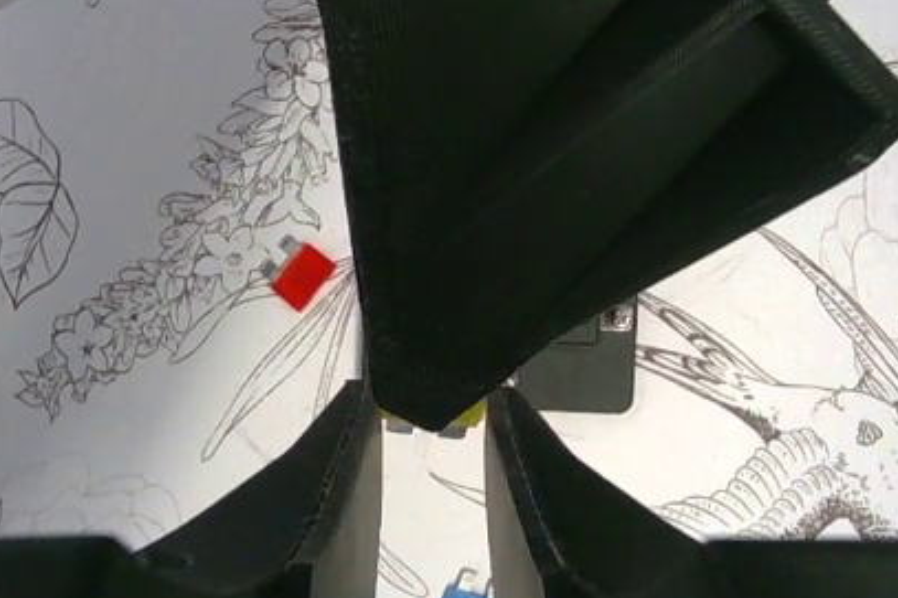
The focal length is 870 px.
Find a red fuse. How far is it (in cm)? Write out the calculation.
Pixel: (298, 279)
Endpoints: (278, 292), (314, 248)
Size in pixels = sqrt((314 - 278)^2 + (292 - 248)^2) = 57 px
True size: about 1.8 cm
Distance = focal length * true size / size in pixels = 870 * 1.8 / 57 = 27.5 cm
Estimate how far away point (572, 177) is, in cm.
10.5
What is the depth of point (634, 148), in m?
0.103
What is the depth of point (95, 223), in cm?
27.0
